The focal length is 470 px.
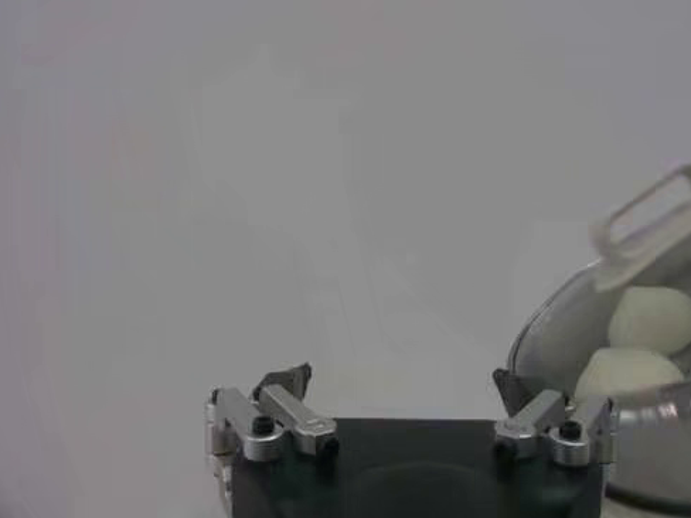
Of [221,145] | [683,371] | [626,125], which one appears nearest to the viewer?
[683,371]

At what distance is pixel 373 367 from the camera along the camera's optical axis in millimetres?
667

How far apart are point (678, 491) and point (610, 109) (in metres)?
0.54

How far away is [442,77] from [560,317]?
0.40 meters

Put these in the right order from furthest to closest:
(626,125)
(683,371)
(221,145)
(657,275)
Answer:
(221,145) > (626,125) > (657,275) > (683,371)

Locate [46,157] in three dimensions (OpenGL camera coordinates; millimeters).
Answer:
(-446, 151, -733)

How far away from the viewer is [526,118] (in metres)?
0.64

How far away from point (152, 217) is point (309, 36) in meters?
0.35

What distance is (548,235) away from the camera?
637 mm

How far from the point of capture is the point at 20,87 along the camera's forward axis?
2.374 ft

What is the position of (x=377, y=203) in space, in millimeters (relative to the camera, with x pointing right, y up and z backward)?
(47, 81, -674)

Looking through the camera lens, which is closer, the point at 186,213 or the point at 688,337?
the point at 688,337

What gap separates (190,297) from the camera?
2.318ft

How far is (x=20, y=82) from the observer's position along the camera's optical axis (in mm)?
724

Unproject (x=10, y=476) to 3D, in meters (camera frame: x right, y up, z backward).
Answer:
(-0.494, -0.322, -0.728)

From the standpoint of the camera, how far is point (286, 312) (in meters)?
0.69

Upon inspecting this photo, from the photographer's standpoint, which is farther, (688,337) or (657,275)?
(657,275)

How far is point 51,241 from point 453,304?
0.61 m

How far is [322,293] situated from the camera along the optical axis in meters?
0.68

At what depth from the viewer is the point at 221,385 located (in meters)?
0.69

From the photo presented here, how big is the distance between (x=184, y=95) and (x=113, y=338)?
37.5 cm

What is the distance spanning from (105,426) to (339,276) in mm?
411

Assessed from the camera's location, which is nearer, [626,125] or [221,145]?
[626,125]
